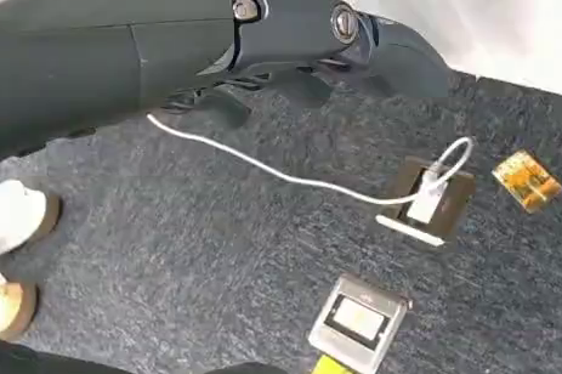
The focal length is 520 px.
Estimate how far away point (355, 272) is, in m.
0.646
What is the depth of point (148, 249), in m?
0.822
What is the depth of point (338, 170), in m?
0.714
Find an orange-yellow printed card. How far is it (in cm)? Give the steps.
Location: (521, 174)
Endpoints: (506, 160), (547, 202)
Size in the image = √((547 − 506)² + (202 − 160)²) = 59 px
Physical size ≈ 6.7 cm
Distance from the camera = focal length × physical size / size in the image = 520 × 6.7 / 59 = 59.1 cm
